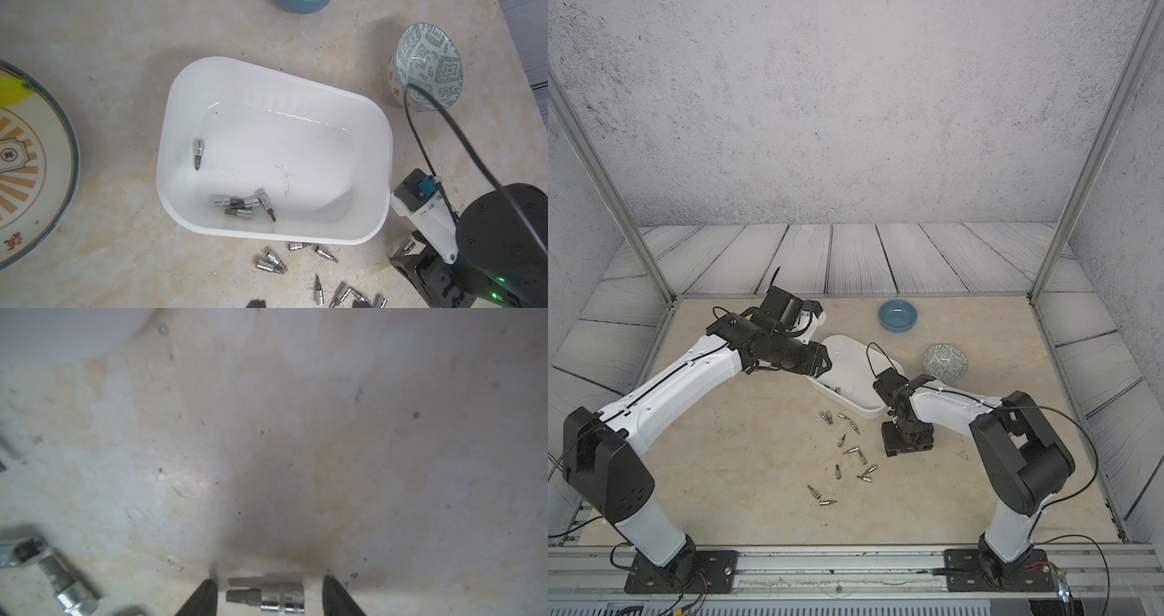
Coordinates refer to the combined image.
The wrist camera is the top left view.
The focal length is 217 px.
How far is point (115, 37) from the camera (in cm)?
24.7
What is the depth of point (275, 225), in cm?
27.9
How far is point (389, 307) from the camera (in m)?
0.32
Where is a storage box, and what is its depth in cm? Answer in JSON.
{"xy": [286, 146], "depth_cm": 29.3}
